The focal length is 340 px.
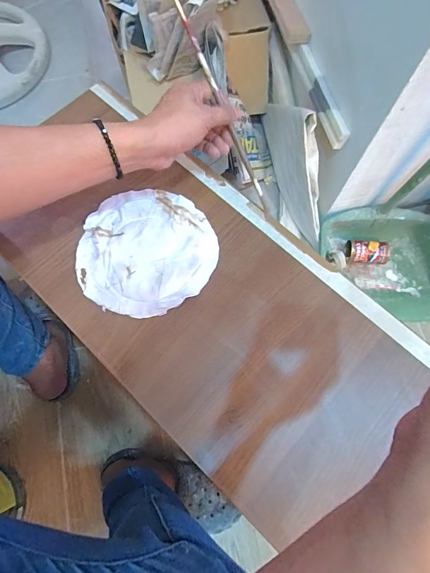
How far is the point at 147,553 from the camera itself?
0.278 metres

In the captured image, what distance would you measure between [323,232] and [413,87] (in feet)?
1.182

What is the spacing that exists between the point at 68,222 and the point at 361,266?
2.119ft

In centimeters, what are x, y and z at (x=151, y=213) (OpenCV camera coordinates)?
(-8.9, -10.3, 47.5)

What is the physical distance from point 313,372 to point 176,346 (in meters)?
0.173

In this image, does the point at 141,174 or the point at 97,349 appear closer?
the point at 97,349

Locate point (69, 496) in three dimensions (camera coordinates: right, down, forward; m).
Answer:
(-0.284, 0.411, 0.657)

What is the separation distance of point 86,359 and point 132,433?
183mm

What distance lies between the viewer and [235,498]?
0.373 m

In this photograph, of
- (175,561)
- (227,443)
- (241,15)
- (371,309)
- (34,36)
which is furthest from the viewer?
(34,36)

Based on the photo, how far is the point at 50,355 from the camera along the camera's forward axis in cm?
63.5

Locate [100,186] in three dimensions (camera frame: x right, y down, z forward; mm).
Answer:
(-165, -144, 484)

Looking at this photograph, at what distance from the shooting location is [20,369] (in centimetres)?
58.3

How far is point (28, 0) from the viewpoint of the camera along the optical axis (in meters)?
1.081

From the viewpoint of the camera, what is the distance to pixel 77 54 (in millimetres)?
1041

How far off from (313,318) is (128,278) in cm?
24.7

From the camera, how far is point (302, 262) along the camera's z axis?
18.09 inches

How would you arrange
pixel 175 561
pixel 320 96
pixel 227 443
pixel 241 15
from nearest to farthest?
pixel 175 561, pixel 227 443, pixel 320 96, pixel 241 15

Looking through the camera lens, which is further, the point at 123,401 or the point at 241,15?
the point at 241,15

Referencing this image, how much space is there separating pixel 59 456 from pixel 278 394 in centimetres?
53.2

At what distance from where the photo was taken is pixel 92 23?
3.559ft

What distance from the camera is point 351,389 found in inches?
16.02

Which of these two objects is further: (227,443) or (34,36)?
(34,36)
